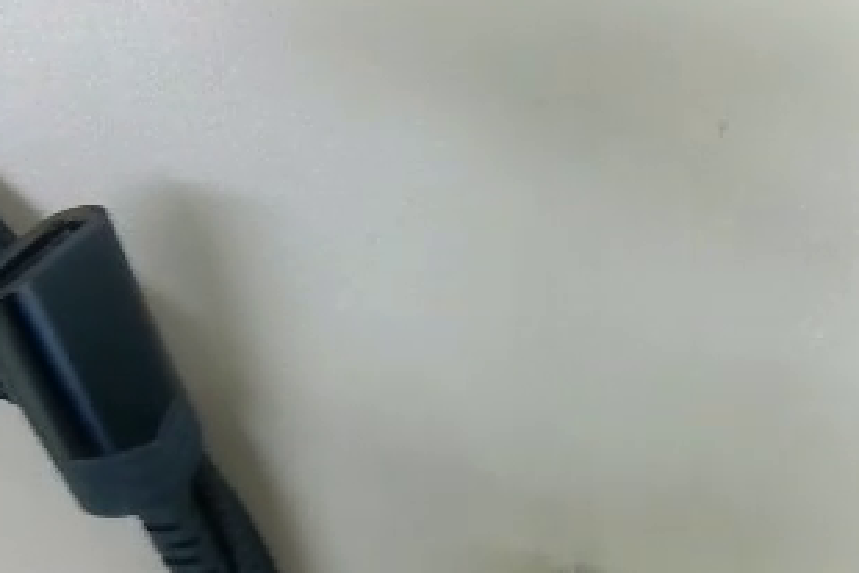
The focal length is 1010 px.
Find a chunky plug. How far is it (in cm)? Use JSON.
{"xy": [95, 366], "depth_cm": 10.0}
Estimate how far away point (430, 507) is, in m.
0.145
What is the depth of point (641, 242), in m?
0.132
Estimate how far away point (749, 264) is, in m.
0.134
